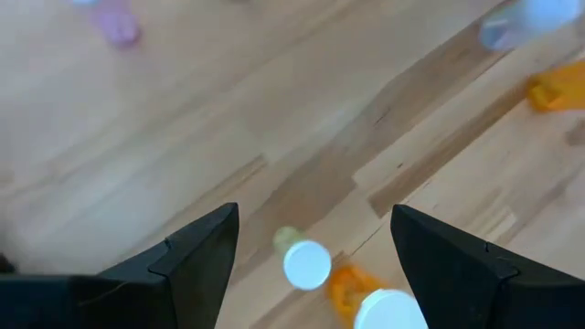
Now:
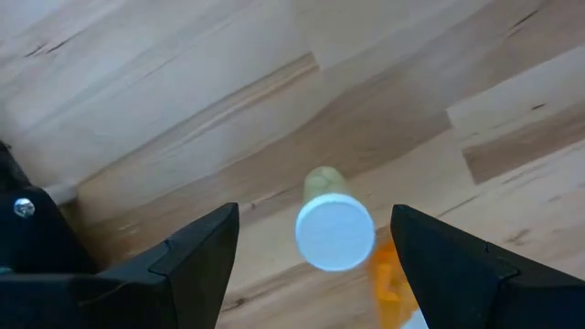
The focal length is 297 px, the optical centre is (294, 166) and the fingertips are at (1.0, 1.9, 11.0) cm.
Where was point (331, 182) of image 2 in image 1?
[291, 236]
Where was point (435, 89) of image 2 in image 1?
[342, 164]
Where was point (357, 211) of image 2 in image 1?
[318, 248]
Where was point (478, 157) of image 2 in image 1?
[376, 201]
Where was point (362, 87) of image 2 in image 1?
[298, 170]
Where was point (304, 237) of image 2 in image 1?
[291, 271]
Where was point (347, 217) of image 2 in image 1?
[313, 254]
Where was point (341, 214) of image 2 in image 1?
[309, 252]
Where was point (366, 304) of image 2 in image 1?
[332, 320]
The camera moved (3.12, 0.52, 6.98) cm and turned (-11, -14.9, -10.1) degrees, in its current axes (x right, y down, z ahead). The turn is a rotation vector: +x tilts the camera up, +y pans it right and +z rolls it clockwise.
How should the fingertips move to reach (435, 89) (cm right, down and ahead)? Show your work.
Same point in image 1: (342, 164)
Lens distortion: small
With the camera's turn undone = (342, 164) rotated by (11, 14.9, 10.1) degrees = (433, 120)
Shift in y = 120 - 89 = 31 px
Pixels from centre = 120 - 166 = -46 px
Depth = (focal length * move down - pixels from centre * move ahead) / shift = (297 * 0.52 - (-46) * 6.98) / 31 = (154.44 - (-321.08)) / 31 = 475.52 / 31 = 15.3 cm
Right of the camera = (x - centre x) * depth / focal length = (435 - 294) * 15.3 / 297 = 7.3 cm
Down from the camera = (y - centre y) * depth / focal length = (89 - 166) * 15.3 / 297 = -4.0 cm
Offset = (right, down, depth) - fingertips = (7.3, -4.0, 15.3) - (1.0, 1.9, 11.0) = (6.3, -5.9, 4.3) cm
Is that point where the fingertips would close? no
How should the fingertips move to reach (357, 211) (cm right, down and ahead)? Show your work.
Same point in image 1: (318, 248)
Lens distortion: small
With the camera's turn undone = (318, 248) rotated by (11, 14.9, 10.1) degrees = (386, 201)
Shift in x = 386 - 357 = 29 px
Pixels from centre = 386 - 294 = 92 px
Depth = (focal length * move right - pixels from centre * move ahead) / shift = (297 * 3.12 - 92 * 6.98) / 29 = (926.64 - 642.16) / 29 = 284.48 / 29 = 9.8 cm
Right of the camera = (x - centre x) * depth / focal length = (357 - 294) * 9.8 / 297 = 2.1 cm
Down from the camera = (y - centre y) * depth / focal length = (211 - 166) * 9.8 / 297 = 1.5 cm
Offset = (right, down, depth) - fingertips = (2.1, 1.5, 9.8) - (1.0, 1.9, 11.0) = (1.1, -0.4, -1.2) cm
Is that point where the fingertips would close? yes
